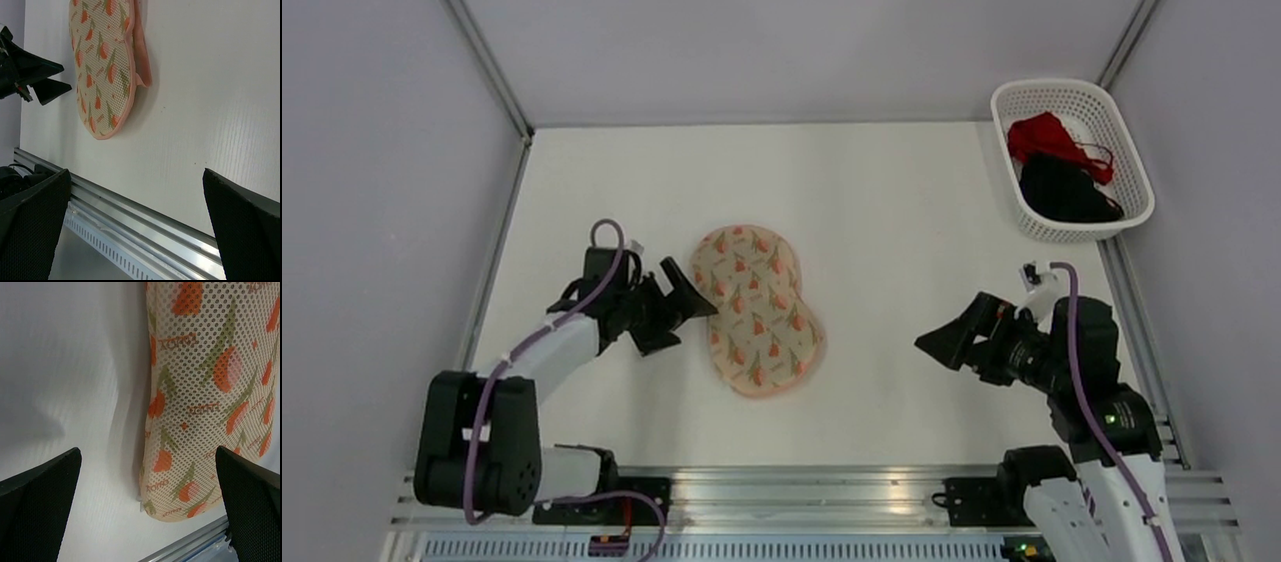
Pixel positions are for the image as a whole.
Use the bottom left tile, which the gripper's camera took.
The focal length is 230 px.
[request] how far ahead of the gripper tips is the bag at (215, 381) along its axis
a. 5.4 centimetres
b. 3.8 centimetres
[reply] b.
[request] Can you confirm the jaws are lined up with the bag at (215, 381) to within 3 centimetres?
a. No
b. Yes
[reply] a.
